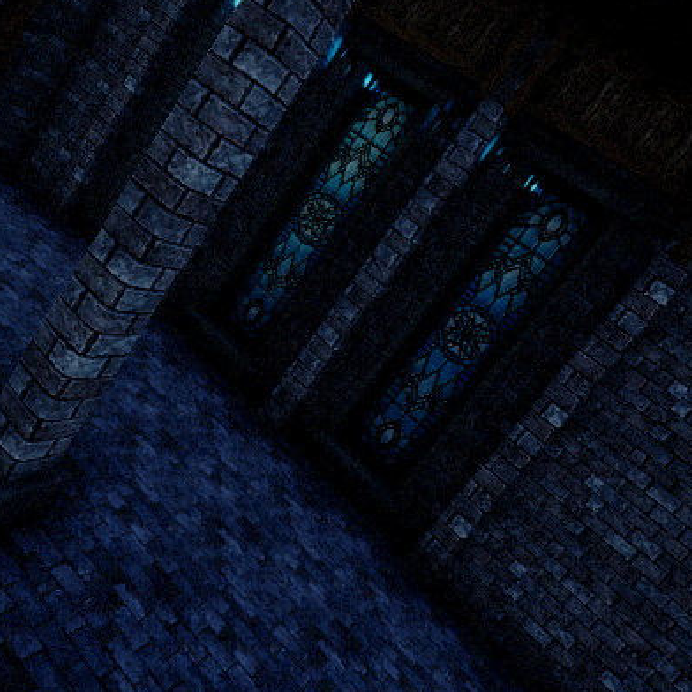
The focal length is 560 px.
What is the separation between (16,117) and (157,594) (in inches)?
375

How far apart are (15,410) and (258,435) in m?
4.58

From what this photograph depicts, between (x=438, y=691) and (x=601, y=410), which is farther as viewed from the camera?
(x=601, y=410)

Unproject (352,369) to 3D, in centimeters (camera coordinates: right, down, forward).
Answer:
(9, 32, 859)

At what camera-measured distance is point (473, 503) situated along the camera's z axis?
770 cm

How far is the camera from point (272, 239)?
933 centimetres

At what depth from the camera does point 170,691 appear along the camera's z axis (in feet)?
14.6

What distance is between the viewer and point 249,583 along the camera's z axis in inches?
233

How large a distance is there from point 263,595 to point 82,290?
3.63 metres

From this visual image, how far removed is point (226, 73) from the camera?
353 centimetres

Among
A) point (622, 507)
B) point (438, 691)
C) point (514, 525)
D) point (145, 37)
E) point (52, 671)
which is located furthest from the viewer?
point (145, 37)

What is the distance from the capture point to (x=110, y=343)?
4.12 meters

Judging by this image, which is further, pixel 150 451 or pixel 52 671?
pixel 150 451

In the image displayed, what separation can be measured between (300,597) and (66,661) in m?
2.62

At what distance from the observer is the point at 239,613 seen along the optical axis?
550 centimetres

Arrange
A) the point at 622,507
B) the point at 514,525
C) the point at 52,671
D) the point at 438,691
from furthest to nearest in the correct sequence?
1. the point at 514,525
2. the point at 622,507
3. the point at 438,691
4. the point at 52,671

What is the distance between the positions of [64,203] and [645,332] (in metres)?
9.92

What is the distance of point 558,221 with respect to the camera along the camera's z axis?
7697 mm

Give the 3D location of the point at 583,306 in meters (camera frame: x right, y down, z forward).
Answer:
(3.08, -0.55, 7.39)

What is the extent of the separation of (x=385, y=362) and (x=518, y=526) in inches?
109

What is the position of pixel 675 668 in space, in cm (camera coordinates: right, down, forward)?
(381, 369, 696)

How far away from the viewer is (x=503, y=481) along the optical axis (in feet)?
24.8

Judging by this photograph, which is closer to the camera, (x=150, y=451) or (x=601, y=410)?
(x=150, y=451)
